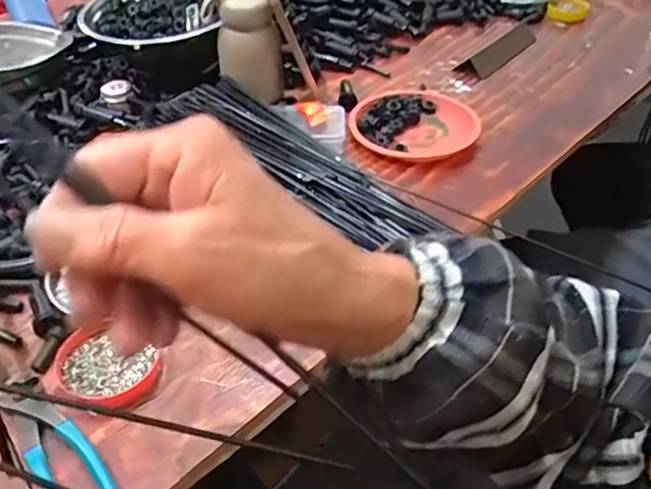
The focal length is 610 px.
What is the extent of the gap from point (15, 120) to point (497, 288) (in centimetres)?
69.1

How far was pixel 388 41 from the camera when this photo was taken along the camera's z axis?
97.3 centimetres

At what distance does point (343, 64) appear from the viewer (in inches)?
36.03

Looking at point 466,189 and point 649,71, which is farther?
point 649,71

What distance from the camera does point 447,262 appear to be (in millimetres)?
260

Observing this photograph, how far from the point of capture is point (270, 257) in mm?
205

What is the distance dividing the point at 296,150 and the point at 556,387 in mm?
433

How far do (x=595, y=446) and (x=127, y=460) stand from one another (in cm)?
31.5

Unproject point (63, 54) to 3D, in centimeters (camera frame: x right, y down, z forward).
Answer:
(-37.5, -27.2, 87.9)

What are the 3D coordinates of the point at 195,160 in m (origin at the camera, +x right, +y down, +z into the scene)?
(-0.045, -0.029, 0.212)

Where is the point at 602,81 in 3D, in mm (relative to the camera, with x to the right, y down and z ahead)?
(463, -272, 1033)

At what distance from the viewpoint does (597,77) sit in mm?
1030

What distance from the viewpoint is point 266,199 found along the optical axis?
0.689 ft

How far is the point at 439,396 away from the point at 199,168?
5.17 inches

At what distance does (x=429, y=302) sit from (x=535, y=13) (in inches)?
36.49

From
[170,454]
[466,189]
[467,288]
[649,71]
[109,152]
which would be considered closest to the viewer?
[109,152]

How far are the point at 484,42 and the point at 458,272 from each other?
827mm

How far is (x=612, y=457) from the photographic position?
275mm

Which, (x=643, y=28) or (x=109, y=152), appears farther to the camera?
(x=643, y=28)

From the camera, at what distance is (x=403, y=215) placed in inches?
23.65

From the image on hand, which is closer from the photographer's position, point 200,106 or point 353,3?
point 200,106

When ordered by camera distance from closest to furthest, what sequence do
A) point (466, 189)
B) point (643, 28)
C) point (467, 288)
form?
point (467, 288), point (466, 189), point (643, 28)

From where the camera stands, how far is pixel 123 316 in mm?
227
